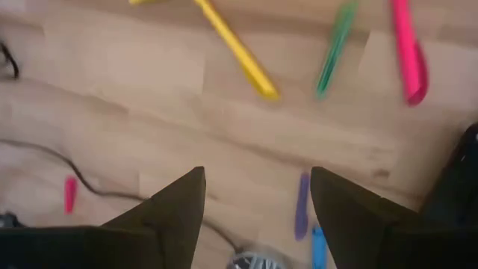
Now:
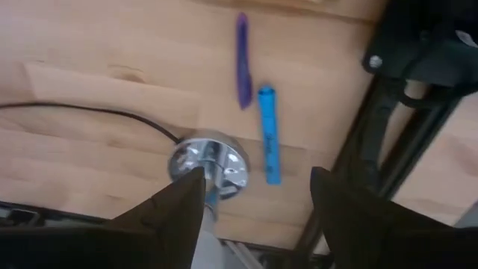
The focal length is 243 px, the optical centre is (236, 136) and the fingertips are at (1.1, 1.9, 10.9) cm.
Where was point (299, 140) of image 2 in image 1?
out of view
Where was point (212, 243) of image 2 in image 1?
out of view
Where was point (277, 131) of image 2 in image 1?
[326, 265]
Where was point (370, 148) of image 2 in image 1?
out of view
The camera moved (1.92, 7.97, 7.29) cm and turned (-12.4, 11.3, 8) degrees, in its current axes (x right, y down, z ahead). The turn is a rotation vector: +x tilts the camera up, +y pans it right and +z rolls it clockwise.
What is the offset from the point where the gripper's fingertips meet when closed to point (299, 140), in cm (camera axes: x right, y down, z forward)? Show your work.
In image 1: out of view, so can't triangulate
Estimated depth ≈ 27.3 cm
Right of the camera = (x - centre x) · depth / focal length = (299 - 236) · 27.3 / 243 = 7.1 cm
Down from the camera = (y - centre y) · depth / focal length = (140 - 136) · 27.3 / 243 = 0.4 cm
Offset = (right, down, depth) - fingertips = (7.1, 0.4, 27.3) - (1.1, 1.9, 10.9) = (6.0, -1.5, 16.4) cm
Is that point where the fingertips would close? no
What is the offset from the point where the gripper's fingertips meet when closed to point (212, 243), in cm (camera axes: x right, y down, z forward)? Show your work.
In image 1: out of view, so can't triangulate
Estimated depth ≈ 19.2 cm
Right of the camera = (x - centre x) · depth / focal length = (212 - 236) · 19.2 / 243 = -1.9 cm
Down from the camera = (y - centre y) · depth / focal length = (243 - 136) · 19.2 / 243 = 8.5 cm
Offset = (right, down, depth) - fingertips = (-1.9, 8.5, 19.2) - (1.1, 1.9, 10.9) = (-3.0, 6.6, 8.3) cm
Is that point where the fingertips would close? no
